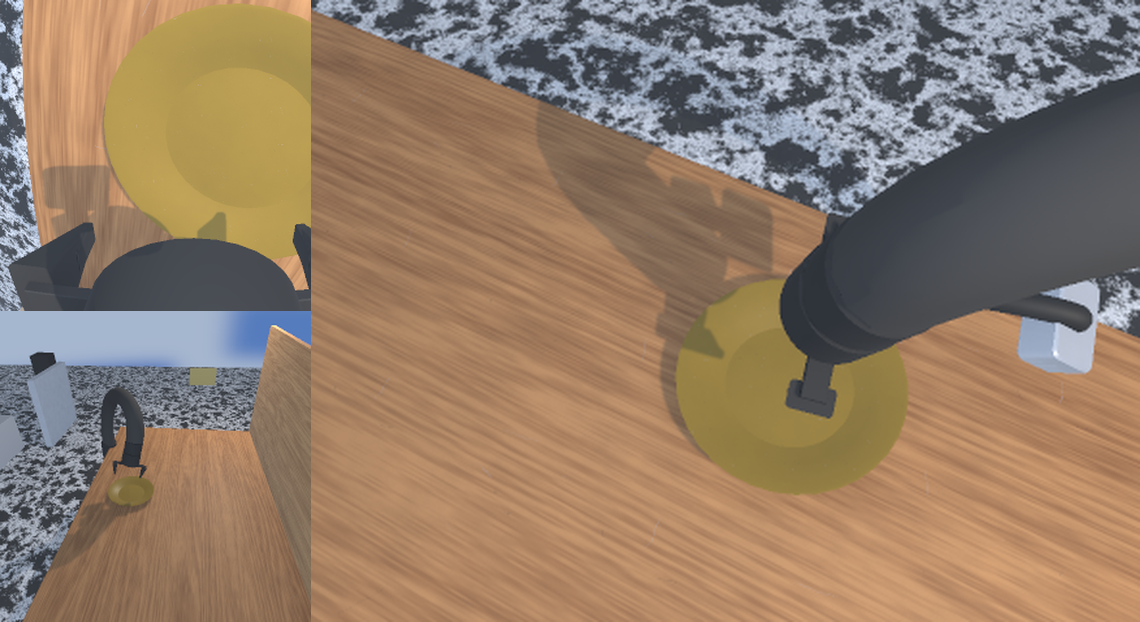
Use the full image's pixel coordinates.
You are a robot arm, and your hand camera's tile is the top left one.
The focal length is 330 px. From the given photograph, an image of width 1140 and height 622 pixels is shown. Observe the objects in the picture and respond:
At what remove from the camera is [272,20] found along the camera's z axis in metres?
0.172

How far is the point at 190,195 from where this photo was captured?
27.6cm

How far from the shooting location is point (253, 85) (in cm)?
21.2

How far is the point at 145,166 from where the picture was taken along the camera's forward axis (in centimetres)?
27.0

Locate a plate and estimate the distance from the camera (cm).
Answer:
(245, 128), 23.0 cm

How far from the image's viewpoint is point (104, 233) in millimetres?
355

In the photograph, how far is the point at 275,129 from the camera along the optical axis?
0.221 metres

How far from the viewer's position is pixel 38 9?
0.246 m
